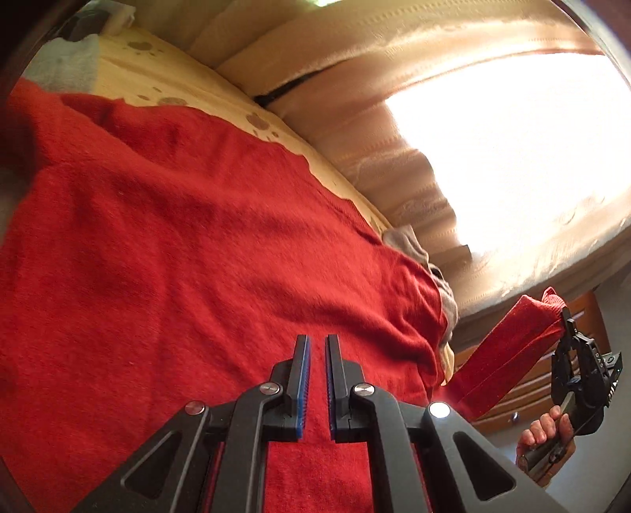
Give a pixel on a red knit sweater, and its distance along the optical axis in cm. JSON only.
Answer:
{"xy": [178, 245], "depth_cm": 12.0}

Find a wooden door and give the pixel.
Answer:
(513, 403)

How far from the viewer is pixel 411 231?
0.469m

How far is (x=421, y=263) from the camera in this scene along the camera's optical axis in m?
0.435

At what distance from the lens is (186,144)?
0.502ft

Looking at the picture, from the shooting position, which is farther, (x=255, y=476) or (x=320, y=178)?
(x=320, y=178)

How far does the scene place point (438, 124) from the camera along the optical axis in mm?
326

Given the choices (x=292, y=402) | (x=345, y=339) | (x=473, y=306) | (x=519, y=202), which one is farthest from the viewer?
(x=473, y=306)

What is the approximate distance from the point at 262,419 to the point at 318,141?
41.3cm

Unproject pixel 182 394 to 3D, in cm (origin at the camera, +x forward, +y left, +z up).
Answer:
(9.5, 6.7, -5.7)

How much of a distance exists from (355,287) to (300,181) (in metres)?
0.144

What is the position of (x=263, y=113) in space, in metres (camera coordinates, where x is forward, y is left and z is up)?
(0.289, 0.082, 0.241)

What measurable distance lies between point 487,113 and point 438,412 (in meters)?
0.483

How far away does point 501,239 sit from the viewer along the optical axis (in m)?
0.594

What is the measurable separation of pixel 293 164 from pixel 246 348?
9.19 inches

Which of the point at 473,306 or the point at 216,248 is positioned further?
the point at 473,306

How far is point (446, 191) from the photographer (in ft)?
1.517

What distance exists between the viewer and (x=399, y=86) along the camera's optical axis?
0.265 meters

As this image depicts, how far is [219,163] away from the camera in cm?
17.6
